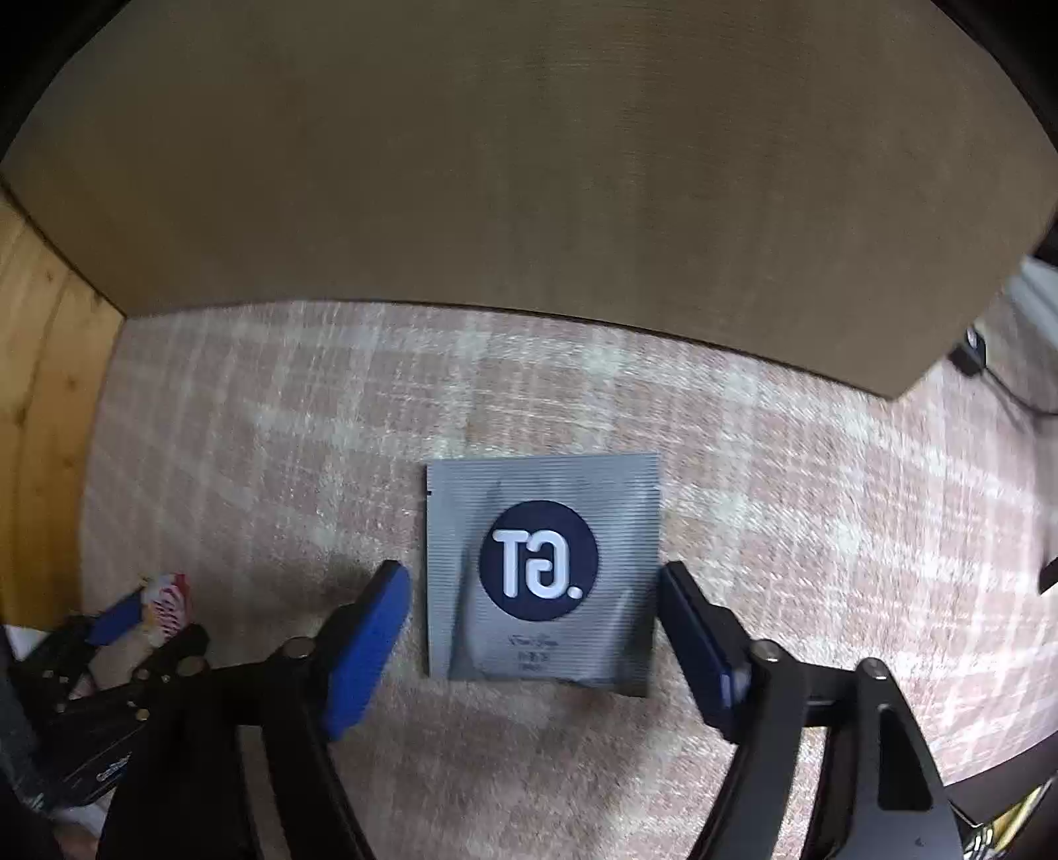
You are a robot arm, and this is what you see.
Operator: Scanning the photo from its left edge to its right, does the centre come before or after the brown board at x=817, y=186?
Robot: before
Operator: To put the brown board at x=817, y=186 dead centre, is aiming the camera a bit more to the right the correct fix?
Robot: yes
